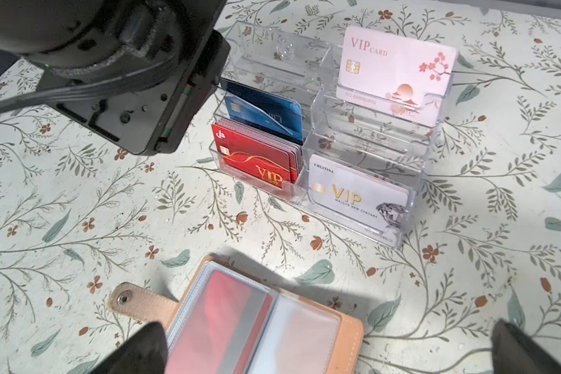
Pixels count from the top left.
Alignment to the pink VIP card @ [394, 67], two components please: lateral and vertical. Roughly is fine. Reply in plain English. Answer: 2 in to the right and 1 in up in the tool frame.
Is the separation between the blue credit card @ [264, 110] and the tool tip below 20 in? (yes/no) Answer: yes
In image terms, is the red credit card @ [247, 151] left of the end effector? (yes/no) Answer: yes
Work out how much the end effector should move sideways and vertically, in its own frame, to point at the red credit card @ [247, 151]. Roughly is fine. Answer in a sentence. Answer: To line the gripper up with the red credit card @ [247, 151] in its own frame, it should move 3 in to the left and 2 in down.
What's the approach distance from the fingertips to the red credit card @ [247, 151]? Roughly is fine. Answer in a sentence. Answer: That'd be 8 in.
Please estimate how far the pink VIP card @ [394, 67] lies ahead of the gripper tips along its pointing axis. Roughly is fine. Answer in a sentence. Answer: The pink VIP card @ [394, 67] is 8 in ahead.
